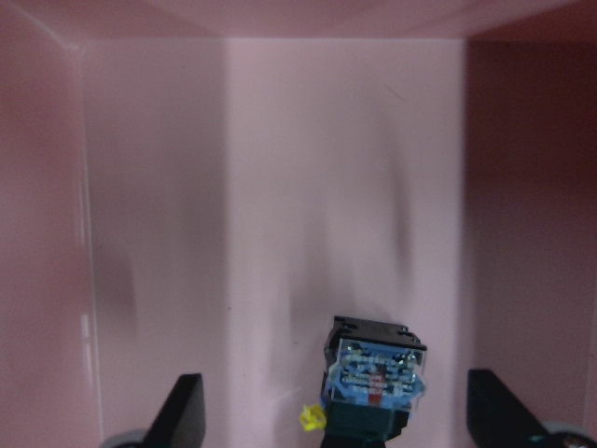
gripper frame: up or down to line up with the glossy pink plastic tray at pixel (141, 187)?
up
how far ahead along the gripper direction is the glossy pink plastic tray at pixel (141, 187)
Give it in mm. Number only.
25
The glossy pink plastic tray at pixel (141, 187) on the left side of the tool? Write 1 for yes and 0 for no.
1
